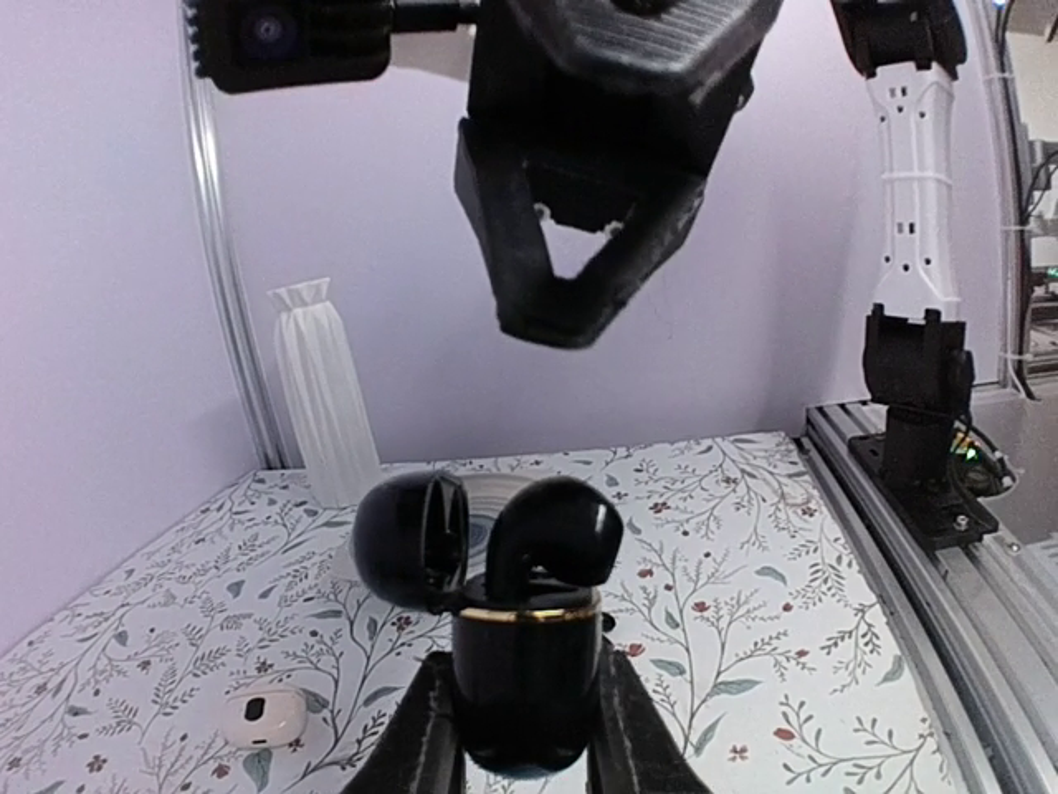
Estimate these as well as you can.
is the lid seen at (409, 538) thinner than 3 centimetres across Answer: Yes.
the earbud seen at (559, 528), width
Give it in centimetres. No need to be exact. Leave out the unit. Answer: 2
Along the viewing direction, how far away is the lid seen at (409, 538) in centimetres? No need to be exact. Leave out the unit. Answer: 7
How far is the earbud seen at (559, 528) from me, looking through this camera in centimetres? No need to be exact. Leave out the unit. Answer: 8
